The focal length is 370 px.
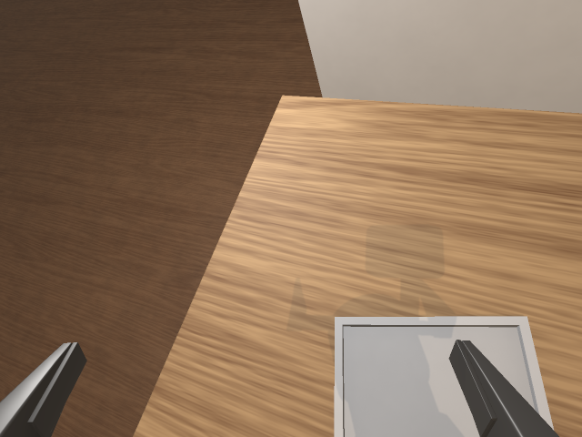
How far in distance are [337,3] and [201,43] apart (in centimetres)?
138.0

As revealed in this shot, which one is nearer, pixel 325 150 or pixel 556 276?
pixel 556 276

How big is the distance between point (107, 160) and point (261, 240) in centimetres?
132.7

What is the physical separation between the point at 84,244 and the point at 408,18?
1.286m

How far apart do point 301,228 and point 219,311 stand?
0.131 m

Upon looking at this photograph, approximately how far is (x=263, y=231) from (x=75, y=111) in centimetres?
171.2

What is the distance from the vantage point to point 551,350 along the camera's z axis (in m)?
0.313

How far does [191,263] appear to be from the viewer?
118.3 cm

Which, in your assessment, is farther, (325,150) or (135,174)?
(135,174)

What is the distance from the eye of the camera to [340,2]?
21.13 inches

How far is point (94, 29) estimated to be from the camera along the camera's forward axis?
205.5cm

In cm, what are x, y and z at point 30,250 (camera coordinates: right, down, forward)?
(-98.7, 12.2, 139.6)

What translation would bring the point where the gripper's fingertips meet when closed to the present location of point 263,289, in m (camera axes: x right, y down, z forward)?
(-0.024, 0.040, 0.301)

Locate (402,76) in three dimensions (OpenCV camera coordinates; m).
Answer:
(0.187, -0.238, 0.619)

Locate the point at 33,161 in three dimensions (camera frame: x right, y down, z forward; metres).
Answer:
(-1.151, -0.254, 1.646)

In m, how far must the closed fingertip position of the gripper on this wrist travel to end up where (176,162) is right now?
1.395

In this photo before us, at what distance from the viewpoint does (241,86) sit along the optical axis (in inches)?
59.63

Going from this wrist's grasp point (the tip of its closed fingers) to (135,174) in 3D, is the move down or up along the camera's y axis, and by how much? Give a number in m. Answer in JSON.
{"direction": "up", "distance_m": 0.210}

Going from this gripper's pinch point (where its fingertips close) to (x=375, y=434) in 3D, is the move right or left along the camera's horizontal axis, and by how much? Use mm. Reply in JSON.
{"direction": "right", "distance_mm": 78}

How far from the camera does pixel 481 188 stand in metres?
0.395

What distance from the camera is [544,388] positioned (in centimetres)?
30.2

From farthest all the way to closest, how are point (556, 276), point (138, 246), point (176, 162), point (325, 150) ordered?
point (176, 162) > point (138, 246) > point (325, 150) > point (556, 276)

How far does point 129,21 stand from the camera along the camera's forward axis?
6.545 feet

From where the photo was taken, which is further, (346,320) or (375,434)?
(346,320)

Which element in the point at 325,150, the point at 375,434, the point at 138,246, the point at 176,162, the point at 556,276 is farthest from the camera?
the point at 176,162

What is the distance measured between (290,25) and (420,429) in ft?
5.439

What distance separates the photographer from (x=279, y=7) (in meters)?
1.695
